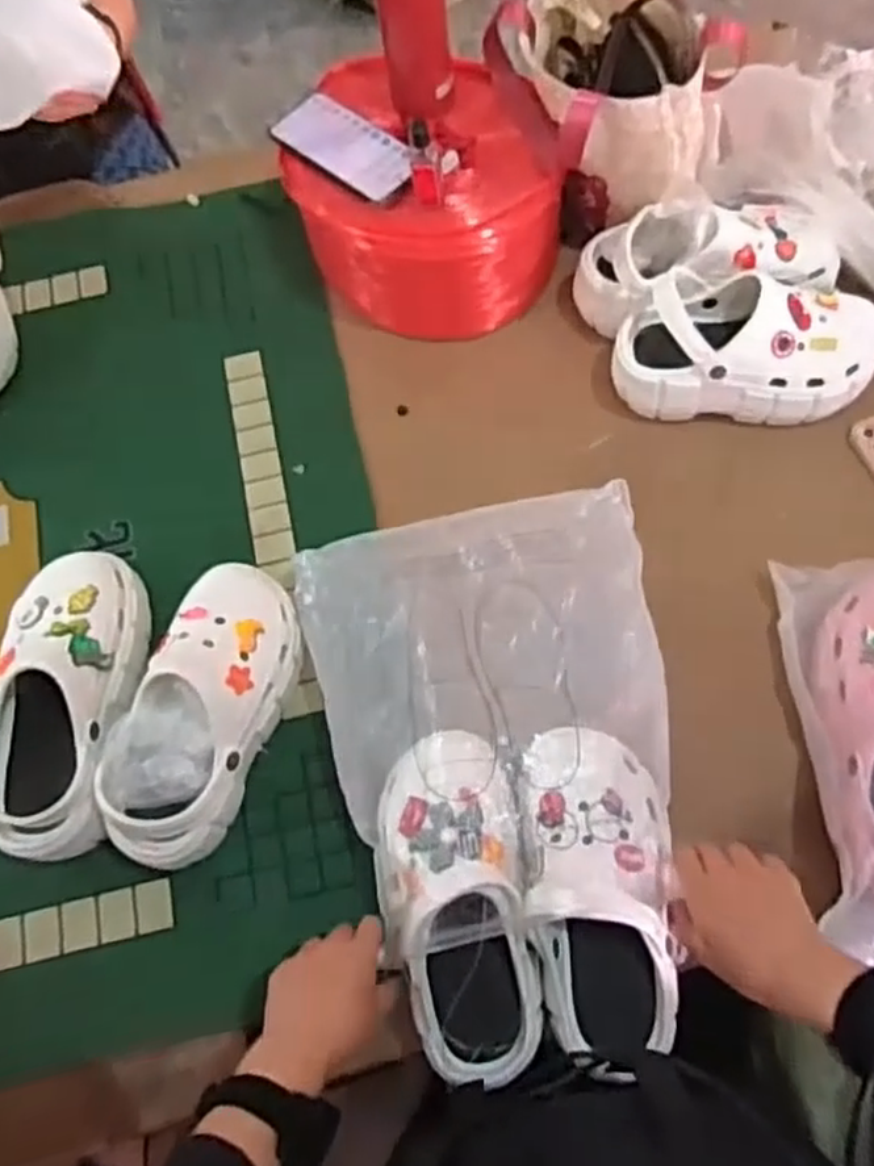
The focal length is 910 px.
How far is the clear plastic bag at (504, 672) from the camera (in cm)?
71.1
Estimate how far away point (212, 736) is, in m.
0.711
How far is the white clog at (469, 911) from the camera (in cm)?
64.9
